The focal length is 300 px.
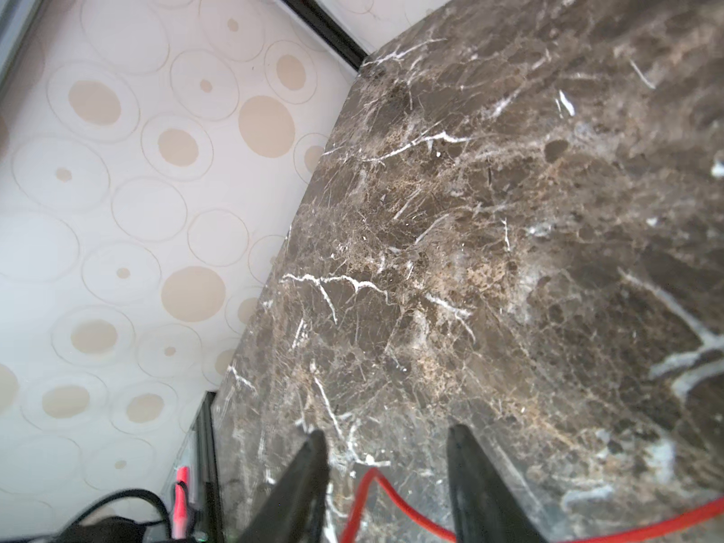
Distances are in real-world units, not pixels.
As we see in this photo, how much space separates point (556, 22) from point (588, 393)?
0.866 ft

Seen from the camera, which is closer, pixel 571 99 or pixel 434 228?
pixel 571 99

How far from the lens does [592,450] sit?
131mm

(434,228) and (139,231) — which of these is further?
(139,231)

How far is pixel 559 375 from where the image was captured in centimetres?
15.1

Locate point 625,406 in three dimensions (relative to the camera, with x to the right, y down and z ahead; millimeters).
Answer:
(117, 56, 126)

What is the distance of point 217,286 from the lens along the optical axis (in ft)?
2.095

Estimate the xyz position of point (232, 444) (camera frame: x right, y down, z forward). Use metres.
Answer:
(-0.186, 0.236, 0.469)

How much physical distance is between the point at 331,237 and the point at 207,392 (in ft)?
1.513

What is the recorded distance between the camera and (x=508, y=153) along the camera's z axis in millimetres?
226

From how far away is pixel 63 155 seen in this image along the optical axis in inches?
19.83

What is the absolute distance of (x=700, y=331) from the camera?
11.4 centimetres

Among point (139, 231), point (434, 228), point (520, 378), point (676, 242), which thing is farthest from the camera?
point (139, 231)

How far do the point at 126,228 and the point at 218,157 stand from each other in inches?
7.41

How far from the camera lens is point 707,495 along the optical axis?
0.328 ft

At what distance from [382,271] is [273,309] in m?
0.279

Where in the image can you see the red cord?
(373, 475)

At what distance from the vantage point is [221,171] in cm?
59.8
